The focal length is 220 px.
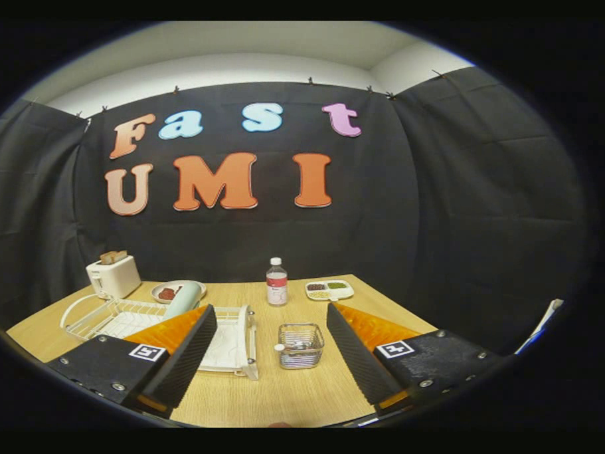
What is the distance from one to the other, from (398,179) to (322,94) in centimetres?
57.0

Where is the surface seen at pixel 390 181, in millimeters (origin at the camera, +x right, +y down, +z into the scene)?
(408, -234, 923)

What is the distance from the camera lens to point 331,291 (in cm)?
71.7

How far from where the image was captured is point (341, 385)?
0.295 meters

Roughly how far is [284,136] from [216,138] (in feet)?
0.922

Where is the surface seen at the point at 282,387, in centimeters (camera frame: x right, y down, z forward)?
(-1.7, 32.9, 28.6)

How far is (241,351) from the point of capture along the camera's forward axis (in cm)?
30.4

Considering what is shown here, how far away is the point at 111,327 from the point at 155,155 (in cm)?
78.4

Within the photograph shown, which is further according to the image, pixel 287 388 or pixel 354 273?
pixel 354 273

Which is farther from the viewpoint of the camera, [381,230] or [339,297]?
[381,230]

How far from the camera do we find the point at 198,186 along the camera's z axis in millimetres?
781

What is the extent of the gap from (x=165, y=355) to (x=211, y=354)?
400 millimetres

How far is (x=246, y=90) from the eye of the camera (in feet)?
2.518

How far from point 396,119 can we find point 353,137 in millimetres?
310

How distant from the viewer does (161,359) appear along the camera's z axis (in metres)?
0.062

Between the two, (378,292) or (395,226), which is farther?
(395,226)

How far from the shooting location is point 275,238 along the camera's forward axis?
0.862m

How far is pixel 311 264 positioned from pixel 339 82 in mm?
1072

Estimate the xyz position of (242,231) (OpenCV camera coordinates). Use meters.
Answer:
(-0.237, 0.021, 0.834)

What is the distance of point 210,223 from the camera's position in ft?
2.648

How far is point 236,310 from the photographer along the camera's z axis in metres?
0.485
